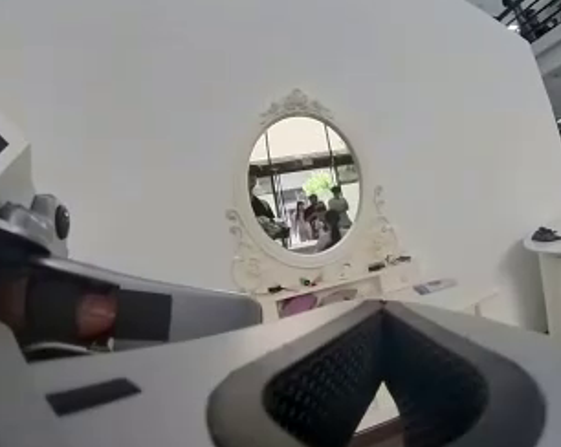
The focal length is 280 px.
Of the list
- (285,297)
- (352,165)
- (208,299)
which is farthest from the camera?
(352,165)

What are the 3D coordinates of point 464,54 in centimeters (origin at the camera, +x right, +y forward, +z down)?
(95.9, 109.8, -93.0)

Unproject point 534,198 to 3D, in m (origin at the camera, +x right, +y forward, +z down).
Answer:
(1.367, 1.100, -0.082)

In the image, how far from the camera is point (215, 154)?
3.450 feet

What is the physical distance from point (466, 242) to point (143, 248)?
132.7cm

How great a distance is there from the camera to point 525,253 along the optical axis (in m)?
1.097

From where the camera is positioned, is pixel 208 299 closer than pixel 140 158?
Yes

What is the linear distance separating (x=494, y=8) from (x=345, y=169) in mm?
5382

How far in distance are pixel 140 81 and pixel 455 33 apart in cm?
159.9

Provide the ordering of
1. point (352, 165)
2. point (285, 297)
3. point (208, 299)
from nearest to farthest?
1. point (208, 299)
2. point (285, 297)
3. point (352, 165)

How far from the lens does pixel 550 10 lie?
1.792 meters

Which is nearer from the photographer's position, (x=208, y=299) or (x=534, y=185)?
(x=208, y=299)

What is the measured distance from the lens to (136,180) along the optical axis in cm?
104.5

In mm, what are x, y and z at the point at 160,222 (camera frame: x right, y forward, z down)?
(-436, 1053, 5)

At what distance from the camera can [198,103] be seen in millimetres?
1044

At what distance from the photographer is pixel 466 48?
110.1 centimetres

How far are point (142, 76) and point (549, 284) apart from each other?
6.419 feet

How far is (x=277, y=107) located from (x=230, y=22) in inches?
17.69

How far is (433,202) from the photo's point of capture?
42.51 inches

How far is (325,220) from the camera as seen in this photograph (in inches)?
42.81

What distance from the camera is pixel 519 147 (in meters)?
1.101

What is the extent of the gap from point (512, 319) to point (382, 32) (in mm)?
1648
